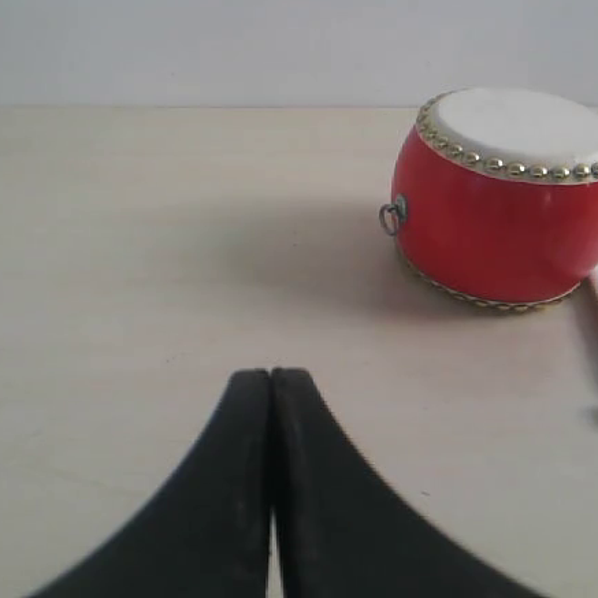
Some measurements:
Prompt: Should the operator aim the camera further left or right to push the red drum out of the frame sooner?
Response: left

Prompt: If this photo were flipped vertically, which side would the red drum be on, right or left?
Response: right

